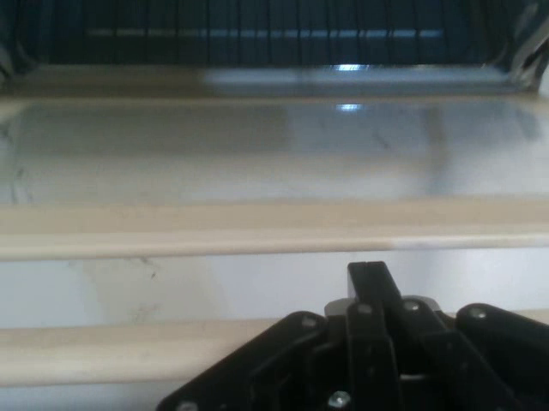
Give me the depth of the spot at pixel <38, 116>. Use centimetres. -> 42.0
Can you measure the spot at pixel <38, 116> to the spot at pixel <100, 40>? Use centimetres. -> 8.0
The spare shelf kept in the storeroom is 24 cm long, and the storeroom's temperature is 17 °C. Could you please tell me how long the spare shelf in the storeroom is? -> The spare shelf is 24 cm long.
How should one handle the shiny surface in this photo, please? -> Touch it gently to avoid scratches
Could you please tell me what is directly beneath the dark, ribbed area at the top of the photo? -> A shiny pale surface with smudges is beneath it, followed by beige horizontal bars.
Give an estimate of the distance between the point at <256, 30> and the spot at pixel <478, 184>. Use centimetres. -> 22.3
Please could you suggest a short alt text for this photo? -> Black gripper facing beige horizontal bars
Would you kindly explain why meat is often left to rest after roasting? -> Resting lets the juices settle back through the meat, so less is lost when it is carved.
